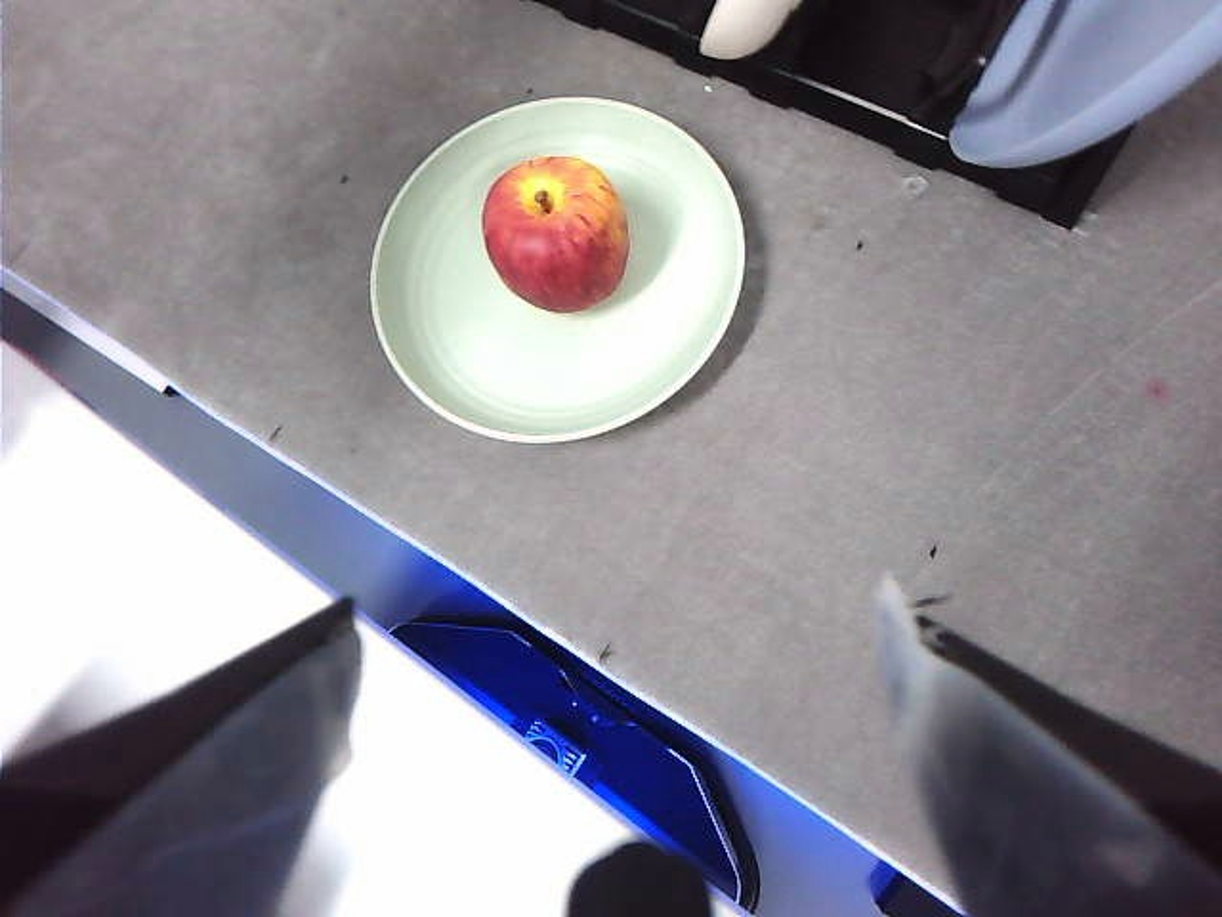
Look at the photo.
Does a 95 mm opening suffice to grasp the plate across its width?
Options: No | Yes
No
